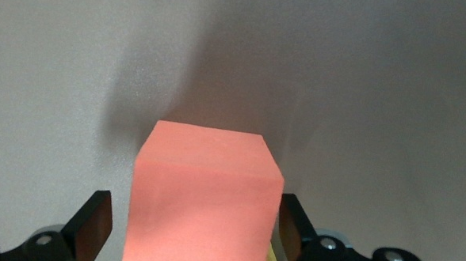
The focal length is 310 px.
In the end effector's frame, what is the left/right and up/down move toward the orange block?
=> 0.3 inches right, 1.1 inches up
